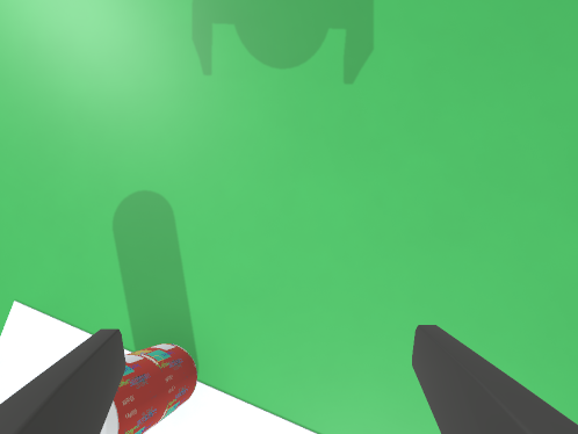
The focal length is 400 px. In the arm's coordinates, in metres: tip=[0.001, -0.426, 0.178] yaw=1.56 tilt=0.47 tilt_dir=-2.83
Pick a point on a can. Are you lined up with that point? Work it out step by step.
Can: at (144, 397)
Going straight down, the gripper lands at: (305, 314)
Offset right in the image ≈ -0.090 m
Offset up in the image ≈ -0.044 m
Image right, in the arm's axes = (cos(yaw), sin(yaw)) = (cos(1.56), sin(1.56)) = (0.011, 1.000)
Image up, in the arm's axes = (-sin(yaw), cos(yaw)) = (-1.000, 0.011)
Move = offset right × image right + offset up × image up = -0.090 × (0.011, 1.000) + (-0.044) × (-1.000, 0.011) = (0.043, -0.090) m
Target = tip + move = (0.001, -0.426) + (0.043, -0.090) = (0.044, -0.516) m
Length of the move = √(0.043² + (-0.090)²) = 0.100 m
Lined up (within 0.02 m)? 0.100 ≥ 0.02, so no
